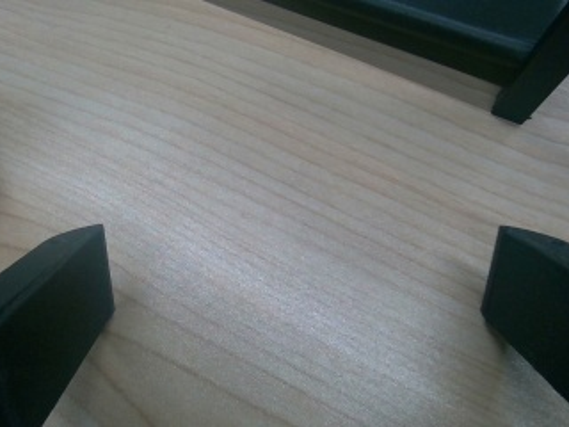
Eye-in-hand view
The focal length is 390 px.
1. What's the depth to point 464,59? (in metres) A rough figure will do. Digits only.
0.10
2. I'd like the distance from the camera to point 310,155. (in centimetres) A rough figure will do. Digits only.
9
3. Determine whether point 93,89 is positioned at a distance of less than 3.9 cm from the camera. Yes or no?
no
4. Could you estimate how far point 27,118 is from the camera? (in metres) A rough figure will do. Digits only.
0.09
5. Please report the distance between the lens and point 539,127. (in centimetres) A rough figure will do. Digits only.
9
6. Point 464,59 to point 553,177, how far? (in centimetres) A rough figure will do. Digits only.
4
